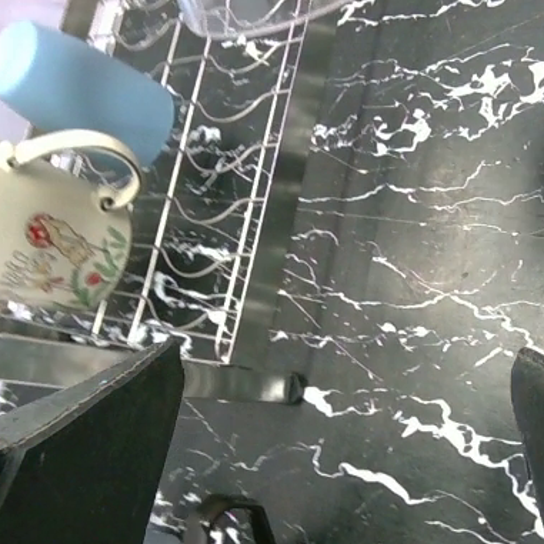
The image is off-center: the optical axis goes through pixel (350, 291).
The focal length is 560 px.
Give the coordinates of the blue cup relative to where the fingertips meet when the gripper is closed, in m, camera axes x right, y up, z backward. Answer: (-0.191, 0.157, -0.200)
From the spot where the gripper fingertips meet, where is the cream mug? I want three numbers in m, along the camera axes x right, y up, z backward. Answer: (-0.210, 0.060, -0.190)
